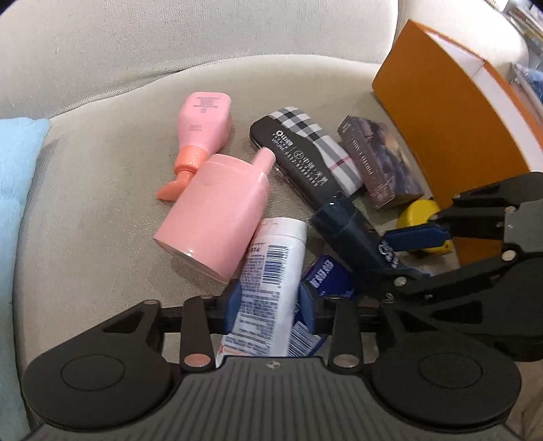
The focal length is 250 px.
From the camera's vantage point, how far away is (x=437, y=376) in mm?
44

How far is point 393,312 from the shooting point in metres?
0.081

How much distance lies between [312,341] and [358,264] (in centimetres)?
6.1

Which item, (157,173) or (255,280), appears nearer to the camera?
(255,280)

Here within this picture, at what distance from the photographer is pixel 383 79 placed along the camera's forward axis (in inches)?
9.50

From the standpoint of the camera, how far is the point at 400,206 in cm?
21.0

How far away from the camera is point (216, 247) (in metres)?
0.138

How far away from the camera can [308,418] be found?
0.040 meters

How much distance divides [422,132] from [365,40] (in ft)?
0.919

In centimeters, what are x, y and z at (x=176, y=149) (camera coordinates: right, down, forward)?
(-8.9, -6.6, 21.8)

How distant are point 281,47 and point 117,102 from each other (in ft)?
0.830

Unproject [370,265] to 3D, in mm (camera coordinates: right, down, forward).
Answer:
(66, 30, 160)

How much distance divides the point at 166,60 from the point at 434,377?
40.0 centimetres

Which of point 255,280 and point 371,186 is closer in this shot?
point 255,280

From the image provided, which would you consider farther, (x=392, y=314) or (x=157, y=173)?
(x=157, y=173)

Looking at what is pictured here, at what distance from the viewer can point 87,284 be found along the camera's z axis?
0.537ft

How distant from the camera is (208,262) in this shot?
0.134 metres

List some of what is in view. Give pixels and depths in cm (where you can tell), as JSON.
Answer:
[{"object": "big pink bottle", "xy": [217, 214], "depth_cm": 14.3}, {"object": "white bottle", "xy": [271, 268]}, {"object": "beige sofa", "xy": [101, 190], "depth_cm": 19.6}, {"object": "orange box", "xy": [451, 112], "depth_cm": 17.0}]
